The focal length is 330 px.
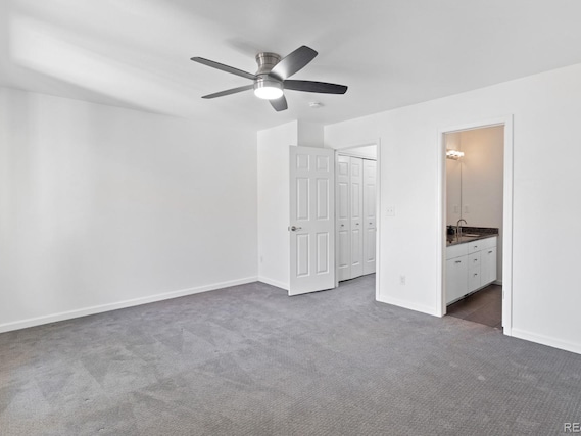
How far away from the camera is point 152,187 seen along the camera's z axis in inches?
175

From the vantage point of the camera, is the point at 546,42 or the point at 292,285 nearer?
the point at 546,42

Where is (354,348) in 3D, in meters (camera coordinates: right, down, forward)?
(0.58, 1.17, 2.91)

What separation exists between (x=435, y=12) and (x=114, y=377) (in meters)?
3.38

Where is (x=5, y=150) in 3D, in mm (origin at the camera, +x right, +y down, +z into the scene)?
(-2961, -702, 3534)

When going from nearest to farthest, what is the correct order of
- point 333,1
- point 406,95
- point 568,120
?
point 333,1
point 568,120
point 406,95

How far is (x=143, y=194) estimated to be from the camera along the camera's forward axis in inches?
173

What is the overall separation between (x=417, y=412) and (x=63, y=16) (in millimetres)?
3326

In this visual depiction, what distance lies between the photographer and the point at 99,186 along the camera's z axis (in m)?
4.07

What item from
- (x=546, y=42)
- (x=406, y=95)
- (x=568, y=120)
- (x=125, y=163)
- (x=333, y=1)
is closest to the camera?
(x=333, y=1)

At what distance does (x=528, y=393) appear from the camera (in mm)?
2162

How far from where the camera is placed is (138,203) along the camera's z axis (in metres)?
4.35

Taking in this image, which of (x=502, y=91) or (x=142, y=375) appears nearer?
(x=142, y=375)

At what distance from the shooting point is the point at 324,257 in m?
4.79

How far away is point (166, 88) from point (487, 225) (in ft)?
16.3

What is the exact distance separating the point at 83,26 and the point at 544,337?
4.42m

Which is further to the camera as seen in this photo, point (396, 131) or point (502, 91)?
point (396, 131)

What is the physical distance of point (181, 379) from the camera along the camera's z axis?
2.49m

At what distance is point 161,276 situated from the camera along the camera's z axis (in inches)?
179

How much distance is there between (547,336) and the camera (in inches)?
113

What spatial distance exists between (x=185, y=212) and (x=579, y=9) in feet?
14.6

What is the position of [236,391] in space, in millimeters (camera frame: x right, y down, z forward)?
(-376, 1215, 2310)

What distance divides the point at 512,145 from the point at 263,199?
3468mm
